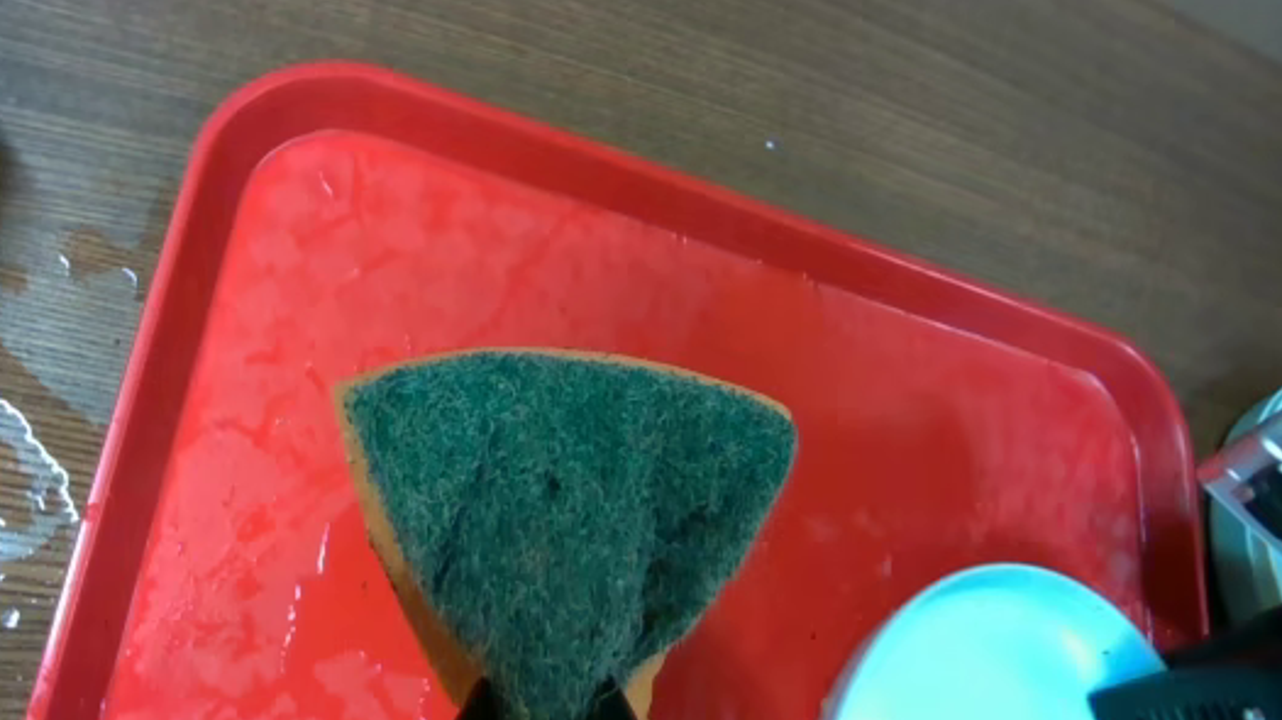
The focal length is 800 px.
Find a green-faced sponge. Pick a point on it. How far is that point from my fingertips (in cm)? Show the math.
Where the fingertips would meet: at (542, 717), depth ≈ 9.5 cm
Green-faced sponge: at (567, 474), depth ≈ 9.4 cm
Forward = object depth - fingertip depth = 9.4 - 9.5 = -0.1 cm
Right of the fingertips ≈ 0.3 cm
Down from the fingertips ≈ -2.9 cm
Straight-line distance = sqrt(forward^2 + right^2 + down^2) = sqrt((-0.1)^2 + 0.3^2 + (-2.9)^2) = 2.9 cm
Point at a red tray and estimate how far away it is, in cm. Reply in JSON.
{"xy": [406, 225], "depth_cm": 24.8}
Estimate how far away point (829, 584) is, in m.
0.277
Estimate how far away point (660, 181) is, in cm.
27.1
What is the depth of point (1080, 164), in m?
0.383
